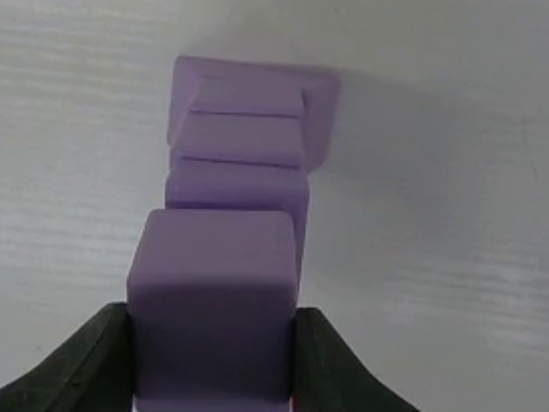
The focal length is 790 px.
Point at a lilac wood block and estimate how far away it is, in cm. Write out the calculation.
Location: (258, 139)
Edges: (176, 138), (303, 142)
Apparent size = √((303 − 176)² + (142 − 138)²) = 127 px
Real size ≈ 2.9 cm
Distance = focal length × real size ÷ apparent size = 790 × 2.9 ÷ 127 = 18.0 cm
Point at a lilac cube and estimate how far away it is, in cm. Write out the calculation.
Location: (196, 183)
Edges: (178, 161), (304, 223)
Apparent size = √((304 − 178)² + (223 − 161)²) = 140 px
Real size ≈ 3.1 cm
Distance = focal length × real size ÷ apparent size = 790 × 3.1 ÷ 140 = 17.5 cm
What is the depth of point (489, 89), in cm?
25.3
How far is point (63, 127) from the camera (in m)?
0.26
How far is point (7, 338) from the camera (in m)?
0.29
